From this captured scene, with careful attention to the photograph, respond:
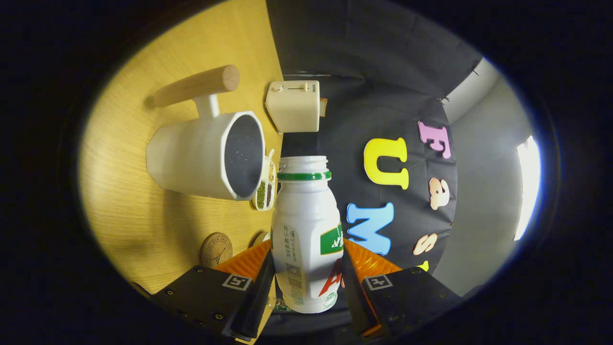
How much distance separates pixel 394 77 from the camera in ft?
2.015

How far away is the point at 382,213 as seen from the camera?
0.648 meters

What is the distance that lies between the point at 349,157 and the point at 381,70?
0.616 meters

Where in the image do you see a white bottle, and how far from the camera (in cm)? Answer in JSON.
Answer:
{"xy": [306, 225], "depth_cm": 8.7}

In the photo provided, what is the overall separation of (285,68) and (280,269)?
0.909 meters

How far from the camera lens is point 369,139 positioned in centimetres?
68.2

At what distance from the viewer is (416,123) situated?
0.689 m

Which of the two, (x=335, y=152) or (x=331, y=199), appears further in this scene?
(x=335, y=152)

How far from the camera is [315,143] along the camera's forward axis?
0.681 metres

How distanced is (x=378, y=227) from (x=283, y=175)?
0.694 metres

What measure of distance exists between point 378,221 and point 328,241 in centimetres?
65.7

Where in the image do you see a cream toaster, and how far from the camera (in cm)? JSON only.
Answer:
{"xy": [293, 106], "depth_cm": 37.4}

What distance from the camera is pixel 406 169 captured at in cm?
66.7

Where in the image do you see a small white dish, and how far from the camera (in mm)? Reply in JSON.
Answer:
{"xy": [266, 189], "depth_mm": 379}

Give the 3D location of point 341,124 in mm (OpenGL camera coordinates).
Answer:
(154, 291, -688)

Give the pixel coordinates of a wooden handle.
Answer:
(196, 86)

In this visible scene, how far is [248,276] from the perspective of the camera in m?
0.071

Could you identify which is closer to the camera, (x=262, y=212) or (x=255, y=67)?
(x=255, y=67)

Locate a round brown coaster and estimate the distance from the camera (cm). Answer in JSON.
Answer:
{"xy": [216, 249], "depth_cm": 17.8}

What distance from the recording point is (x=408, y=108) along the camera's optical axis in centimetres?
68.9

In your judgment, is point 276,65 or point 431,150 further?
point 431,150

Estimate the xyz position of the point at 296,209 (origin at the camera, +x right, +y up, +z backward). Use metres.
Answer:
(-0.007, -0.020, -0.090)

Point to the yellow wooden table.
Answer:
(139, 215)
